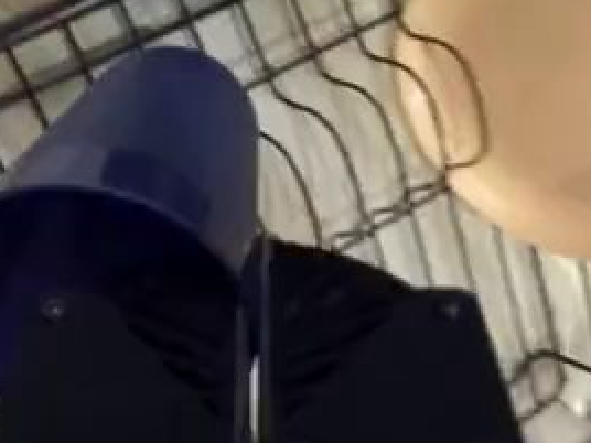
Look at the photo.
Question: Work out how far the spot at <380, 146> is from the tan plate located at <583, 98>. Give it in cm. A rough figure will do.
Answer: 11 centimetres

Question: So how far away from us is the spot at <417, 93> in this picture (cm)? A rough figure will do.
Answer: 45 centimetres

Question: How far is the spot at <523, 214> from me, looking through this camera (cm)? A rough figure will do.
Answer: 46 centimetres

